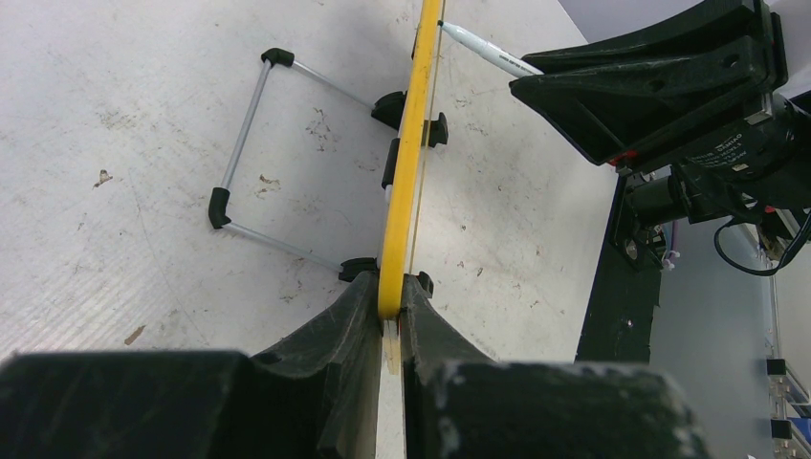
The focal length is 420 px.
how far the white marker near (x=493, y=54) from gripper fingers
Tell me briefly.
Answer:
Distance is 17.6 cm.
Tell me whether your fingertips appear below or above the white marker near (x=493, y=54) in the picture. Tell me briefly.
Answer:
The fingertips appear below the white marker near (x=493, y=54) in the picture.
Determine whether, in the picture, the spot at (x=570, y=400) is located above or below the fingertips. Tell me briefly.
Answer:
The spot at (x=570, y=400) appears below the fingertips in the picture.
